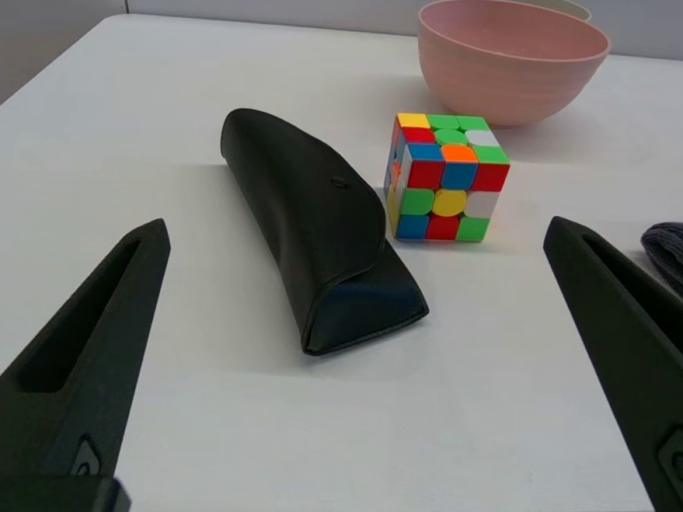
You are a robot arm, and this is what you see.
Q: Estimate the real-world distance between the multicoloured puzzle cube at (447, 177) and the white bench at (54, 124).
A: 29.8cm
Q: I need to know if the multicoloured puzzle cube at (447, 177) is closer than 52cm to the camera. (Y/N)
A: Y
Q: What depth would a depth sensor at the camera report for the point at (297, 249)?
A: 23.8cm
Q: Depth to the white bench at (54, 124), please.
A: 37.1cm
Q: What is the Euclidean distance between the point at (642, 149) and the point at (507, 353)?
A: 27.2cm
